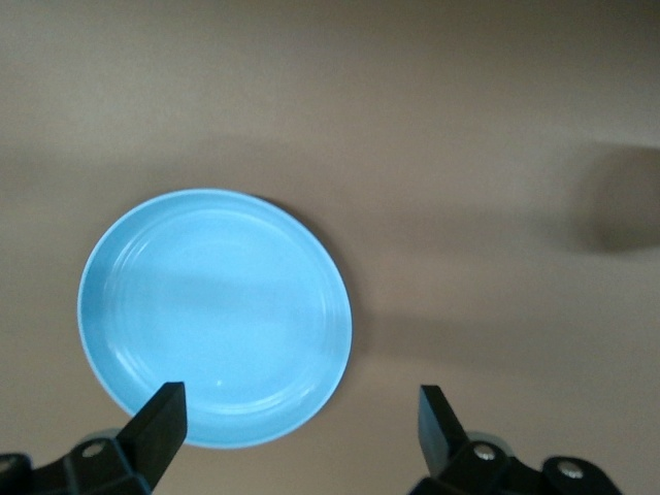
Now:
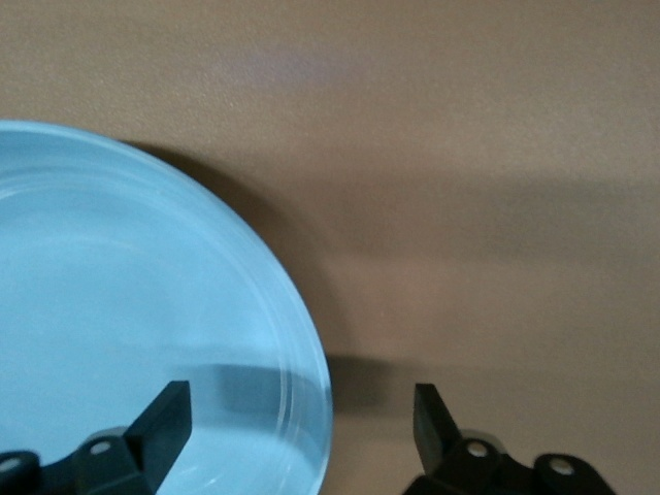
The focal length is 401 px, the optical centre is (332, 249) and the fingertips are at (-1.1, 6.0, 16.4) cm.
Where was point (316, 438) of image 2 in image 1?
[340, 352]
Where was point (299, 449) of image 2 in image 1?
[330, 359]
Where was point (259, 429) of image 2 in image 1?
[309, 348]
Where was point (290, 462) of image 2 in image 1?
[325, 366]
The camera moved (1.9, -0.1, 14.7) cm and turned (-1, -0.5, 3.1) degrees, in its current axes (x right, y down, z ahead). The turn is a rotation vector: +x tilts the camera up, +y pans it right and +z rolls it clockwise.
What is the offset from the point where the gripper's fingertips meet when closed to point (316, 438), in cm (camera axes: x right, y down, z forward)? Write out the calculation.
Match in image 1: (340, 352)
Lens distortion: small
Without the rotation = (340, 352) rotated by (1, 0.5, -3.1) degrees = (349, 344)
Parallax in y = 344 - 438 = -94 px
Pixels from centre = 344 - 249 = 95 px
Depth = (focal length * move down - pixels from centre * move ahead) / parallax = (401 * (-0.1) - 95 * 14.7) / (-94) = (-40.1 - 1396.5) / (-94) = -1436.6 / (-94) = 15.3 cm
Right of the camera = (x - centre x) * depth / focal length = (316 - 332) * 15.3 / 401 = -0.6 cm
Down from the camera = (y - centre y) * depth / focal length = (438 - 249) * 15.3 / 401 = 7.2 cm
Offset = (right, down, depth) - fingertips = (-0.6, 7.2, 15.3) - (-1.1, 6.0, 16.4) = (0.5, 1.2, -1.1) cm
Between the fingers? maybe
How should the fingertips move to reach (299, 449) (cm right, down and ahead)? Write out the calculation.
Match in image 1: (330, 359)
Lens distortion: small
Without the rotation = (330, 359) rotated by (1, 0.5, -3.1) degrees = (339, 351)
Parallax in y = 351 - 449 = -98 px
Pixels from centre = 351 - 249 = 102 px
Depth = (focal length * move down - pixels from centre * move ahead) / parallax = (401 * (-0.1) - 102 * 14.7) / (-98) = (-40.1 - 1499.4) / (-98) = -1539.5 / (-98) = 15.7 cm
Right of the camera = (x - centre x) * depth / focal length = (299 - 332) * 15.7 / 401 = -1.3 cm
Down from the camera = (y - centre y) * depth / focal length = (449 - 249) * 15.7 / 401 = 7.8 cm
Offset = (right, down, depth) - fingertips = (-1.3, 7.8, 15.7) - (-1.1, 6.0, 16.4) = (-0.2, 1.8, -0.7) cm
Between the fingers? no
